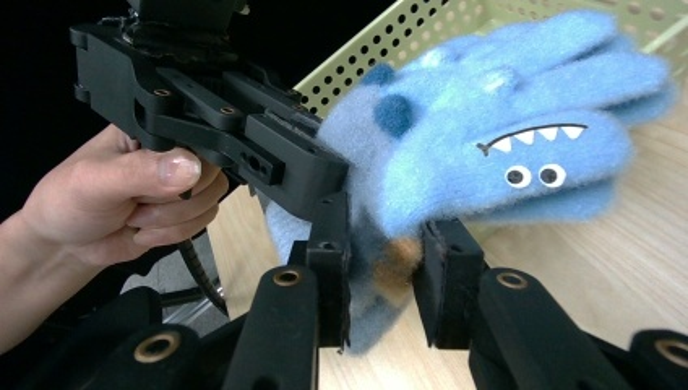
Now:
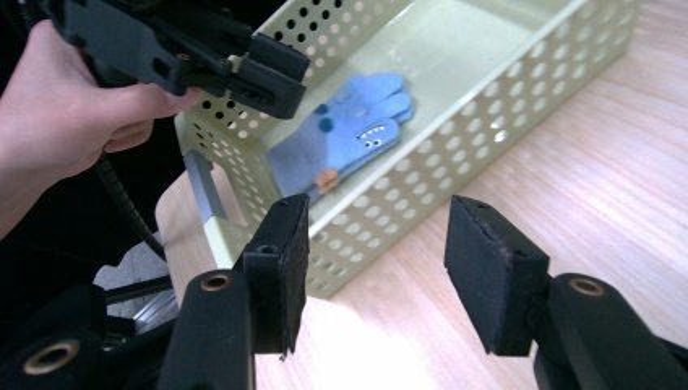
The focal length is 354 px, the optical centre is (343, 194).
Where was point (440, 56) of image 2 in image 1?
hidden
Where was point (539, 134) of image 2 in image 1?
hidden
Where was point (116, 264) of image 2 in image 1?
[144, 273]
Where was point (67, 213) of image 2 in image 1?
hidden
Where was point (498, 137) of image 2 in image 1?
hidden
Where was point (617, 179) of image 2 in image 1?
[673, 217]
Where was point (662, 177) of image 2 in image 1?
out of view
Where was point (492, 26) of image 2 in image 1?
hidden
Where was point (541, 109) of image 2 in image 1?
hidden
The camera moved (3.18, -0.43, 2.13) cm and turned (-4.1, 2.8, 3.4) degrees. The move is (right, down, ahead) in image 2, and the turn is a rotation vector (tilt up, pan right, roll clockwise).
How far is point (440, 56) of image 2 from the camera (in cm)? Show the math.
Match in image 1: hidden, so can't triangulate
Depth ≈ 30.2 cm
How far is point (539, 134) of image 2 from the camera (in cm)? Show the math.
Match in image 1: hidden, so can't triangulate
Depth ≈ 23.3 cm
